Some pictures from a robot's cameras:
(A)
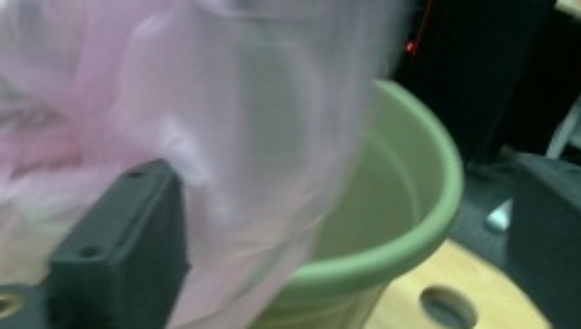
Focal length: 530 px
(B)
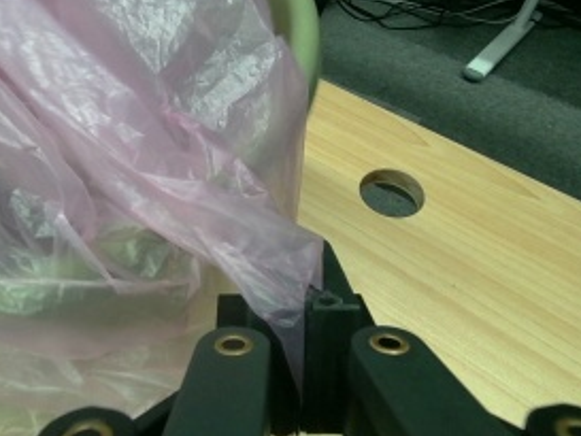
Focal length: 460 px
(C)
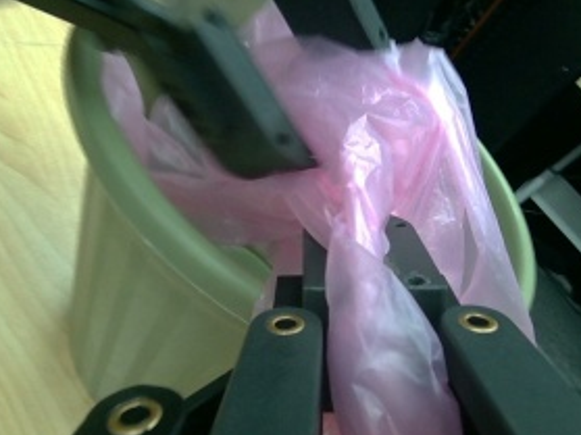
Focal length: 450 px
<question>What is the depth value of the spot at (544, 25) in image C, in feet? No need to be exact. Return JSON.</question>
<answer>{"value_ft": 5}</answer>
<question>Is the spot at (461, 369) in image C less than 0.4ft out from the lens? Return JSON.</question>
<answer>{"value": true}</answer>
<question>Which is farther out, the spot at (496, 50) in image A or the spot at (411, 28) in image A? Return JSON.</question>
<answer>{"value": "spot at (411, 28) in image A"}</answer>
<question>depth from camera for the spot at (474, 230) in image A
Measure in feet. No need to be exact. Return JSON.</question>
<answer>{"value_ft": 5}</answer>
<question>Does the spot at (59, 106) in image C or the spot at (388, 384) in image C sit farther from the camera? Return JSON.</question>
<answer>{"value": "spot at (59, 106) in image C"}</answer>
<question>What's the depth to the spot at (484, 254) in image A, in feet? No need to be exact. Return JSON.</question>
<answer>{"value_ft": 5}</answer>
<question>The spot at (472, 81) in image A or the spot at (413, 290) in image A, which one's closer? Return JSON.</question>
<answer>{"value": "spot at (413, 290) in image A"}</answer>
